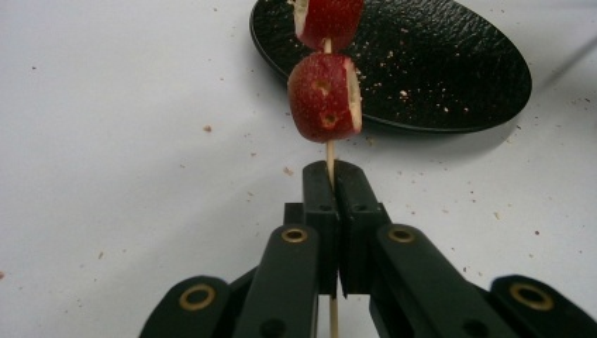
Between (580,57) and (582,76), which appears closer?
(582,76)

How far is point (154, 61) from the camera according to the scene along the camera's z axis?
21.1 cm

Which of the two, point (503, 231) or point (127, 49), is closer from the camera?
point (503, 231)

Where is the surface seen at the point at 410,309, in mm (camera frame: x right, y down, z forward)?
(19, 24, 52)

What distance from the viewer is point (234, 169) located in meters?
0.163

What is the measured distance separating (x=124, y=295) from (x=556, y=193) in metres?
0.234

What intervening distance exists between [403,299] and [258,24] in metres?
0.209

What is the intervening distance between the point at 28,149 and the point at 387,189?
0.619ft

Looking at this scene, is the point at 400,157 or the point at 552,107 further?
the point at 552,107

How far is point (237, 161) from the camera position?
0.167m

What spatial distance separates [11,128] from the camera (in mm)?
162

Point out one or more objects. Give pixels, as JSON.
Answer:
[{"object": "thin wooden skewer", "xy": [328, 151]}]

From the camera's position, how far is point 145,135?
17.0 cm

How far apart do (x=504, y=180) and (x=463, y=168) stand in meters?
0.025

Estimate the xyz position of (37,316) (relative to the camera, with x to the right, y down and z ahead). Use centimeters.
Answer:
(-9.7, 5.4, 11.2)

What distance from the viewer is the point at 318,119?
8.3 centimetres

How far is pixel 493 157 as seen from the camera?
0.193m

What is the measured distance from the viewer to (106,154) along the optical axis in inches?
6.28
